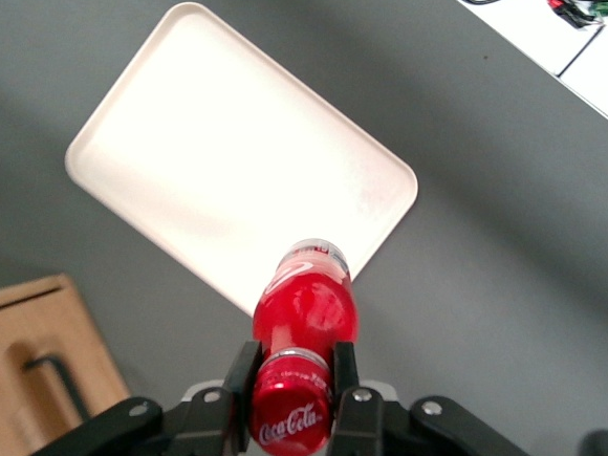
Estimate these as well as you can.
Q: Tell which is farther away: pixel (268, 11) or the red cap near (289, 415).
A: Pixel (268, 11).
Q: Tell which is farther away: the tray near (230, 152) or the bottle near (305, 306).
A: The tray.
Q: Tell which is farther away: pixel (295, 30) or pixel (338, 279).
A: Pixel (295, 30).
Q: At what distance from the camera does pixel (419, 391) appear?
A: 21.0 in.
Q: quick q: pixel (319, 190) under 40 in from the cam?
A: Yes.
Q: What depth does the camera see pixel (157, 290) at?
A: 20.9 in.
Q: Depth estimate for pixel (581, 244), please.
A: 20.2 in.
